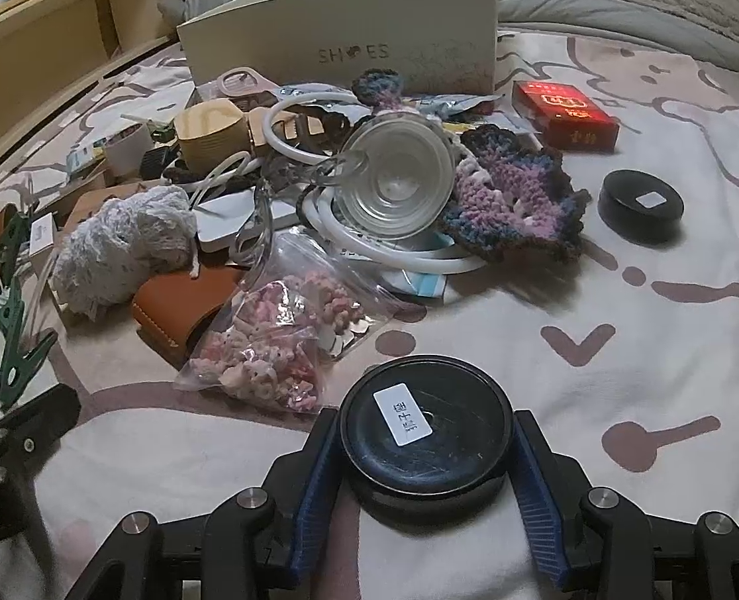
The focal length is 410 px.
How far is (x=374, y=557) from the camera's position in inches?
3.43

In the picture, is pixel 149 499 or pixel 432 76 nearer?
pixel 149 499

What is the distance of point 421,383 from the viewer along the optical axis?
113 millimetres

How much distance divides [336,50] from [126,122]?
0.31 meters

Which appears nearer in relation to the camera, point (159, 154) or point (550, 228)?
point (550, 228)

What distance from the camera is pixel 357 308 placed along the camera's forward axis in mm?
155

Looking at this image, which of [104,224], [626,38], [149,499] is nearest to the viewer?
[149,499]

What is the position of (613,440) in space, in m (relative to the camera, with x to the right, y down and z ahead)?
(0.073, 0.043, 0.103)

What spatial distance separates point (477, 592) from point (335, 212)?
5.83 inches

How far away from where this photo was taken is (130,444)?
120 mm

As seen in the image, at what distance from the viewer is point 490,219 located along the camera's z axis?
15.4 centimetres

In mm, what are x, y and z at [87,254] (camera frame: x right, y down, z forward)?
(-127, -21, 151)

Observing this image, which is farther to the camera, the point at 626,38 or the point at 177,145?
the point at 626,38

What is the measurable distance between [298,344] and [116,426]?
0.08 meters

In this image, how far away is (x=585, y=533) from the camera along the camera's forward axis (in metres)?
0.06

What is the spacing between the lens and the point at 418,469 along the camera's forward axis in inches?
3.69

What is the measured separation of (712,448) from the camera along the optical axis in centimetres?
8.9

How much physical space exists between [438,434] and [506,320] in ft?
0.21

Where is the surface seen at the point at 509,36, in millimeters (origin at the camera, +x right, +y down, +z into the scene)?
(175, -361, 448)

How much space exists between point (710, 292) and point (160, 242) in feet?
0.81

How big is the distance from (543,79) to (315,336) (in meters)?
0.38

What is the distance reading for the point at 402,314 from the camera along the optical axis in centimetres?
15.6

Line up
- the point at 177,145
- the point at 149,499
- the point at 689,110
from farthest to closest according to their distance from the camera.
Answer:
the point at 689,110
the point at 177,145
the point at 149,499
